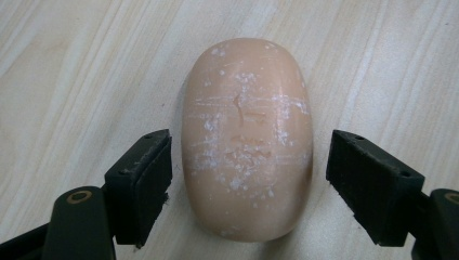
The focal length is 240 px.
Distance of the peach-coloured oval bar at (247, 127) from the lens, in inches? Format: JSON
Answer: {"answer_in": 4}
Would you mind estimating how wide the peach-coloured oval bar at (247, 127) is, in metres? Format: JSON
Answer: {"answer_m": 0.06}
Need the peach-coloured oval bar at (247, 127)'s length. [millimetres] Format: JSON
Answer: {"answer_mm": 88}
